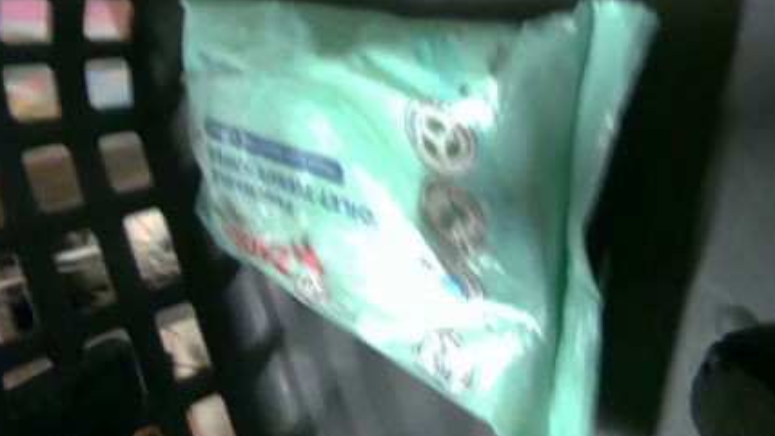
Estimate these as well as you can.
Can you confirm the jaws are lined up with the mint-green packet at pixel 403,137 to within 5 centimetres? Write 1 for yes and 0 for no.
1

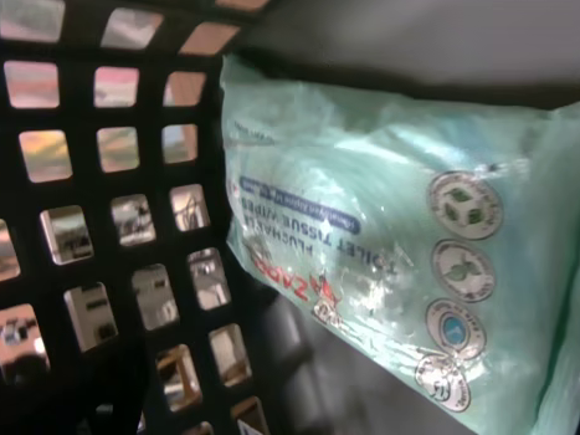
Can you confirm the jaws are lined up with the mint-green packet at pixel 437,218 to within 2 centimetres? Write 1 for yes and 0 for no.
0

